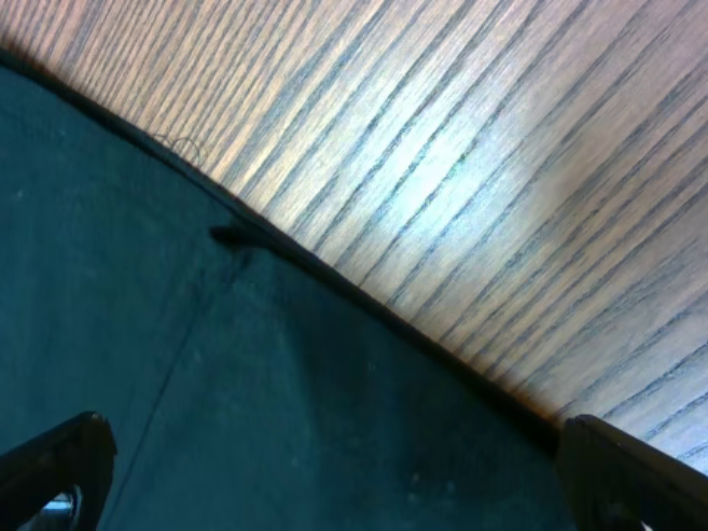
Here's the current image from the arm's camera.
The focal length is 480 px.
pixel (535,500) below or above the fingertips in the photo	below
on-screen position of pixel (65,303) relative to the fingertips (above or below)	above
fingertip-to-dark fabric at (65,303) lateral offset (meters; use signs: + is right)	-0.114
